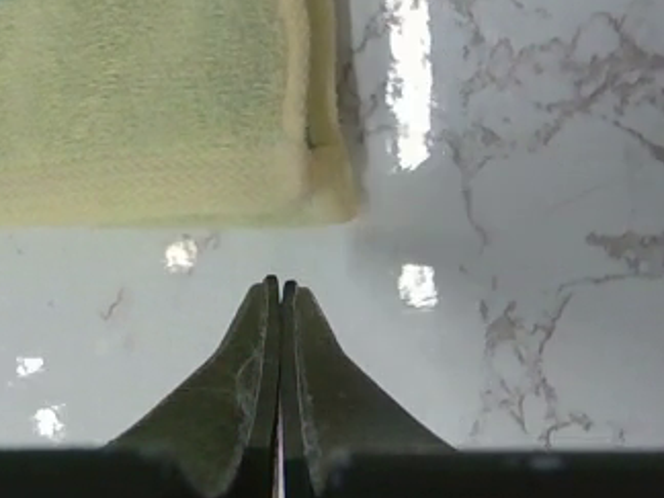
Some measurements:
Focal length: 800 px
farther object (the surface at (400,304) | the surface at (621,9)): the surface at (400,304)
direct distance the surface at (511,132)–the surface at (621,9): 28 millimetres
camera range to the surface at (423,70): 147 millimetres
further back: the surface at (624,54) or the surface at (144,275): the surface at (144,275)
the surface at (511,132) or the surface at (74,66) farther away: the surface at (74,66)
